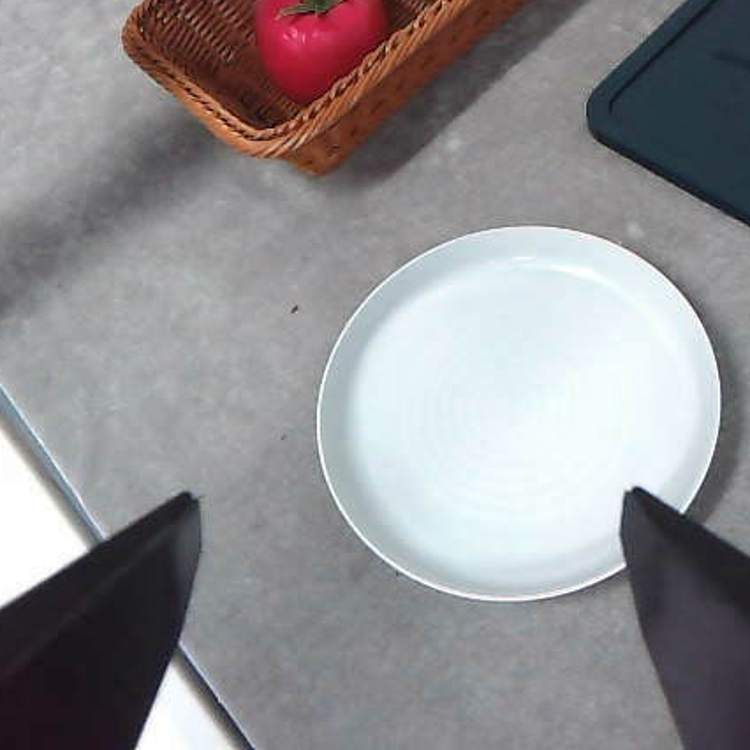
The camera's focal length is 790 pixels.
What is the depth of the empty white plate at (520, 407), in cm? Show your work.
True span: about 18.5 cm
Edges: (368, 545), (666, 277)
Span in pixels = sqrt((666 - 368)^2 + (545 - 277)^2) = 401 px
Distance from the camera = focal length * true span / span in pixels = 790 * 18.5 / 401 = 36.4 cm
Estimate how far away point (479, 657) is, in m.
0.330
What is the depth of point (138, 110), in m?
0.570
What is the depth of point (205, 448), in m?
0.417
